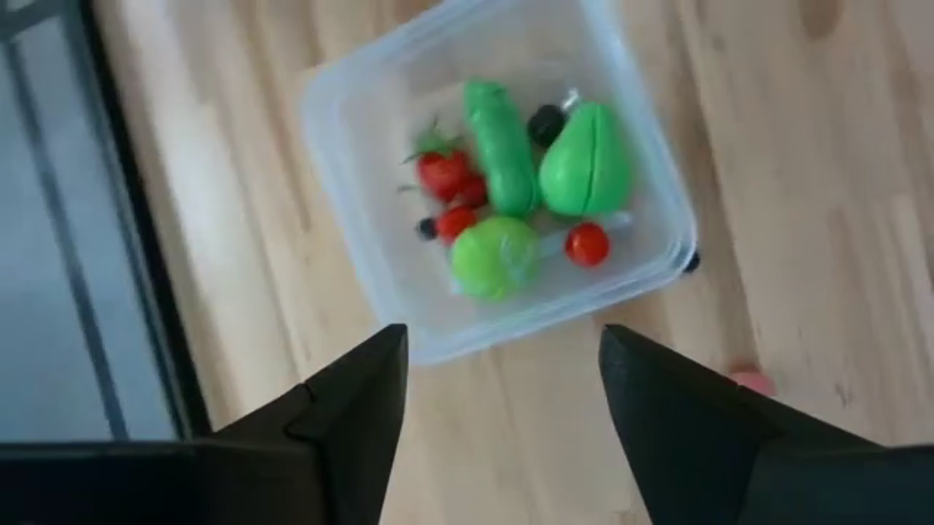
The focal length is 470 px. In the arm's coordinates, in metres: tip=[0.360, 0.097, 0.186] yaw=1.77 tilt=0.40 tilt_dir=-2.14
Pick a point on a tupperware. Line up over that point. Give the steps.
Tupperware: pixel (440, 312)
Going straight down, the gripper lands at: (579, 275)
Offset right in the picture ≈ -0.093 m
Offset up in the picture ≈ -0.028 m
Picture right, in the arm's axes = (cos(yaw), sin(yaw)) = (cos(1.77), sin(1.77)) = (-0.198, 0.980)
Picture up, in the arm's axes = (-sin(yaw), cos(yaw)) = (-0.980, -0.198)
Move = offset right · picture right + offset up · picture up = -0.093 · (-0.198, 0.980) + (-0.028) · (-0.980, -0.198) = (0.046, -0.086) m
Goal = tip + move = (0.360, 0.097) + (0.046, -0.086) = (0.406, 0.011) m
Length of the move = √(0.046² + (-0.086)²) = 0.098 m
Already lined up (within 0.02 m)? 0.098 ≥ 0.02, so no
